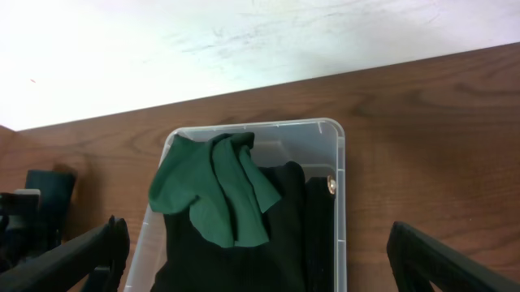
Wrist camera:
Operator: Which one's closer to my fingers, the black garment near (318, 223) or the container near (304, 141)?
Robot: The black garment
Operator: How far is the green garment near (210, 179) from the end of the gripper fingers? No need to be exact. Don't use digits.
Robot: Ten inches
